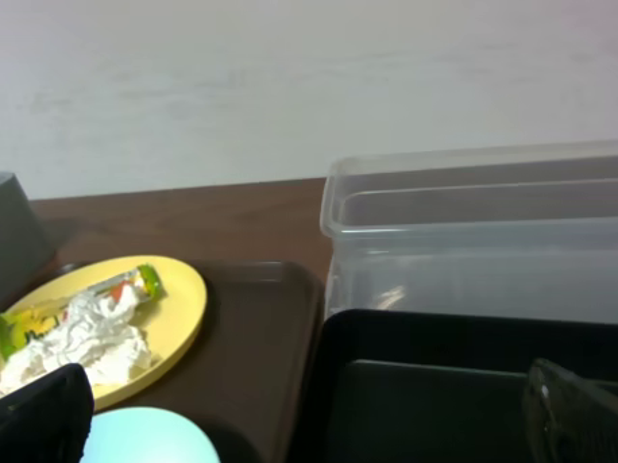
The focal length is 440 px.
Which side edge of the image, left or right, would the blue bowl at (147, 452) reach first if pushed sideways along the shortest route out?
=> left
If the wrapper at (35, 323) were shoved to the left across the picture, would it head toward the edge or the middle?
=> the edge
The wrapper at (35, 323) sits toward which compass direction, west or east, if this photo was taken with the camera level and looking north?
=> west
